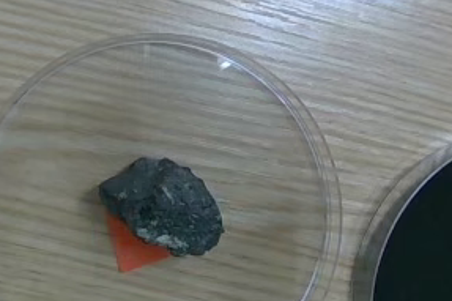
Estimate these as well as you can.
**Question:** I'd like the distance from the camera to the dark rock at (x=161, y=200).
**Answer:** Around 0.153 m

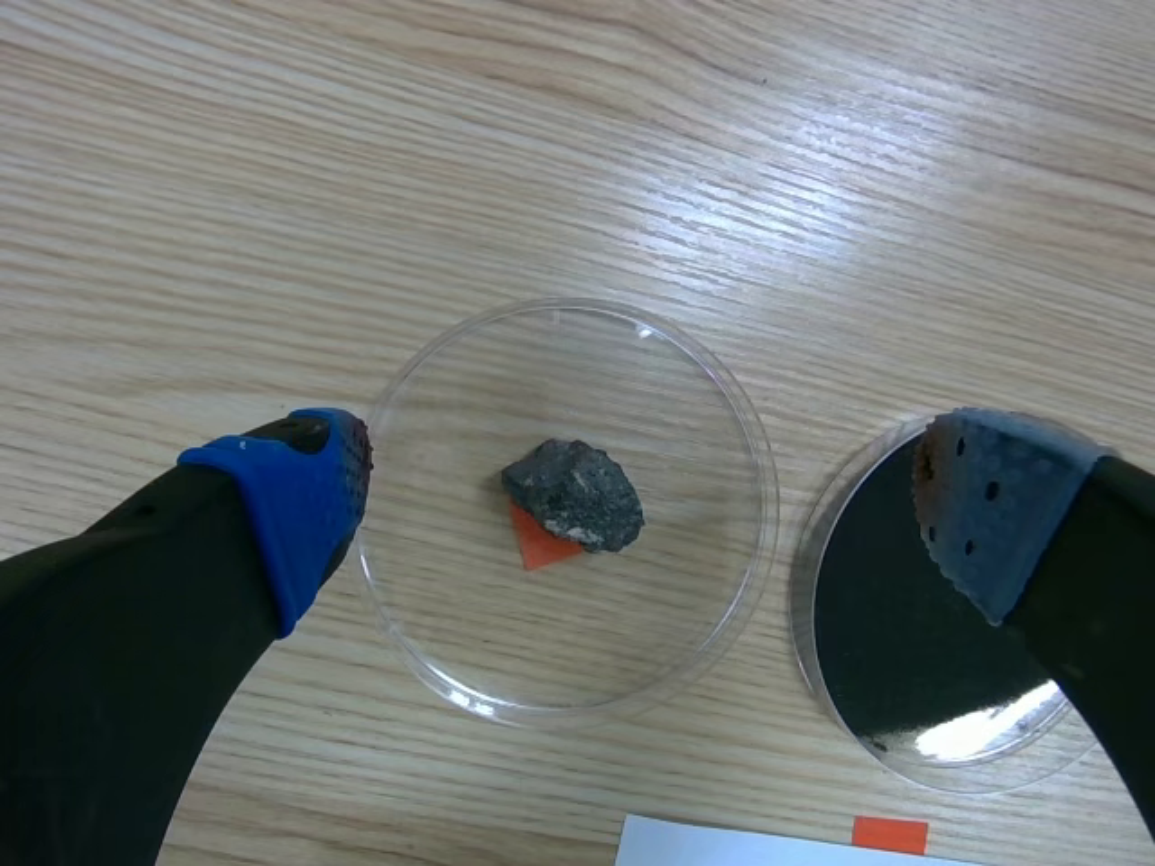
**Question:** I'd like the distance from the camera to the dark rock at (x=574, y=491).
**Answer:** Around 0.153 m

